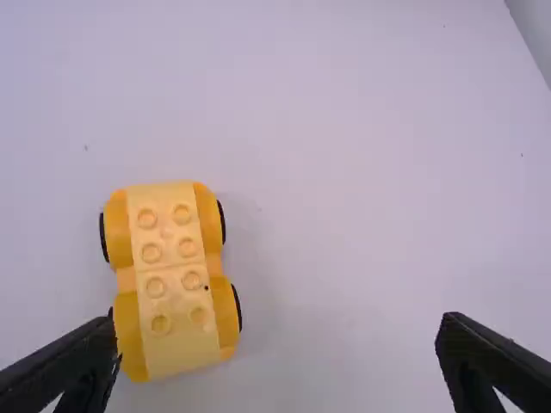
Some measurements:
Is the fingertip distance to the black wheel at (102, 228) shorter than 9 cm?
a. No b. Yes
a
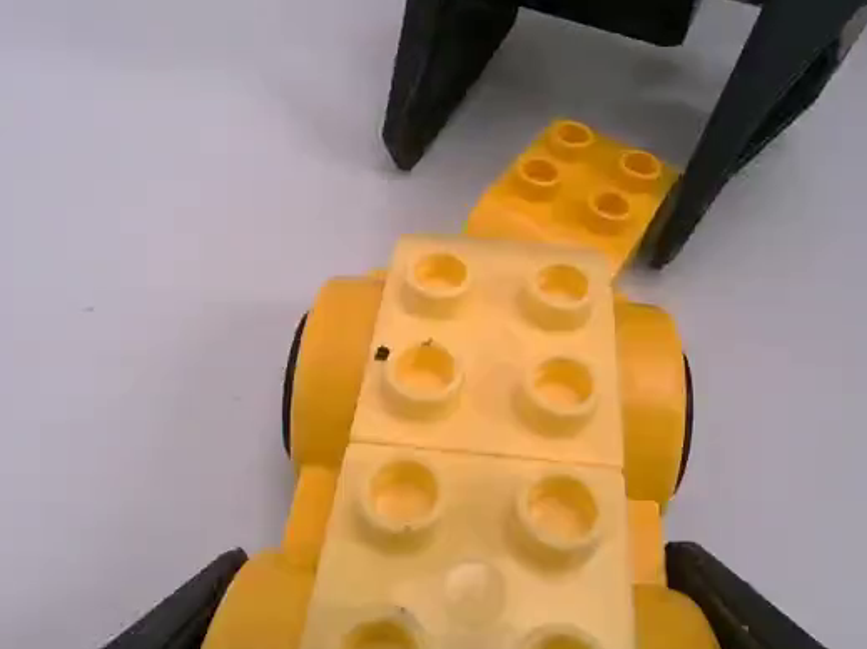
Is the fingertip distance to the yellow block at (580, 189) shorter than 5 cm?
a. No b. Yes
a
